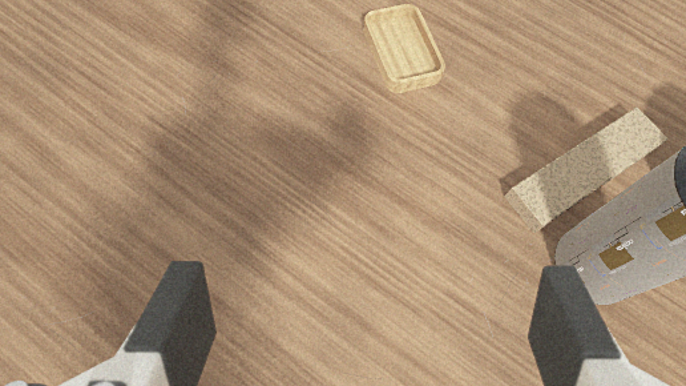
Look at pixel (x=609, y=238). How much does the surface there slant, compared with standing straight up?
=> 0°
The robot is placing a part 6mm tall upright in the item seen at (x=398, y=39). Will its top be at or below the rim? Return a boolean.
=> True
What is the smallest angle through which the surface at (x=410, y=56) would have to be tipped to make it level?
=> 0°
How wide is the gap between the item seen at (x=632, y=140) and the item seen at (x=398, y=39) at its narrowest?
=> 101mm
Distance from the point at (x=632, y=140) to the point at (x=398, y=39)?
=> 189mm
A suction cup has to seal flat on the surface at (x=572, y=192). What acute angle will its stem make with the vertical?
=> 1°
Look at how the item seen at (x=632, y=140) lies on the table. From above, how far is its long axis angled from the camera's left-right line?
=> 33°
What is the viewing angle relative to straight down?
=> 23°
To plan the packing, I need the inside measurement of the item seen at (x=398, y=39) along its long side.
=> 64mm
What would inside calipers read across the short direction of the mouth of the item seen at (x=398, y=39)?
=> 40mm
